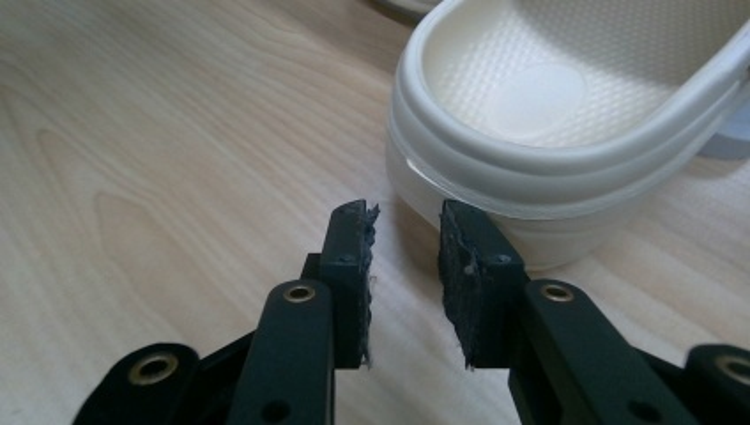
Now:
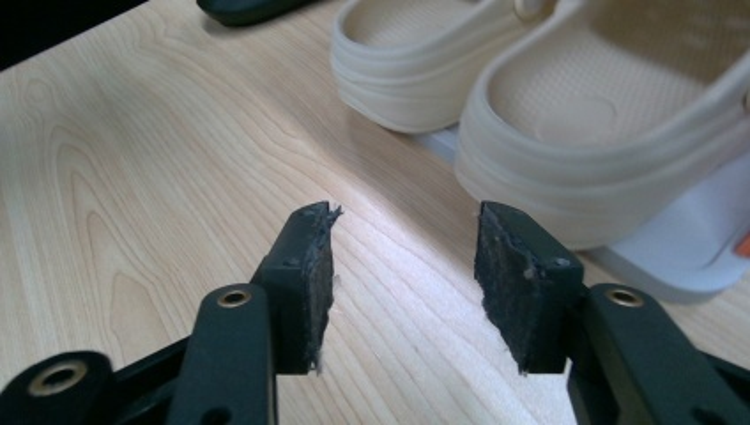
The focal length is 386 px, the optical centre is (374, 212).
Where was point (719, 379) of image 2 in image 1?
on the gripper
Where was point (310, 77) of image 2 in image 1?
out of view
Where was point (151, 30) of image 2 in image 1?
out of view
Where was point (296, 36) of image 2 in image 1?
out of view
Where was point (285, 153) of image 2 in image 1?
[283, 48]
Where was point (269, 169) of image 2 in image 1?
[268, 66]
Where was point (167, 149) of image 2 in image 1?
[129, 54]
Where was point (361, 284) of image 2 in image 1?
hidden
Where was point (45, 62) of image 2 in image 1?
out of view
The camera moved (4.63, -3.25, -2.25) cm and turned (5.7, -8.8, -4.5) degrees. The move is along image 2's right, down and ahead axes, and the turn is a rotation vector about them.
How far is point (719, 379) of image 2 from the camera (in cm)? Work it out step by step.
Match in image 1: it moves with the camera, so can't triangulate
Depth ≈ 5.2 cm
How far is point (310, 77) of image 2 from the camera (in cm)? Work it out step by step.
Match in image 1: out of view, so can't triangulate
Depth ≈ 28.6 cm
